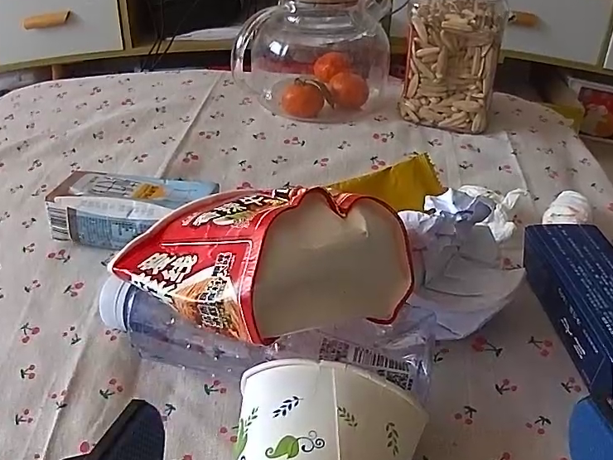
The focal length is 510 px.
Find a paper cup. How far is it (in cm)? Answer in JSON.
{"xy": [328, 435], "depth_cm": 19.0}
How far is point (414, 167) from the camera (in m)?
0.360
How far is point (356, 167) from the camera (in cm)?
41.5
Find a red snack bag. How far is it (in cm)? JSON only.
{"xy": [254, 267], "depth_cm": 18.1}
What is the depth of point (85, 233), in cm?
30.9
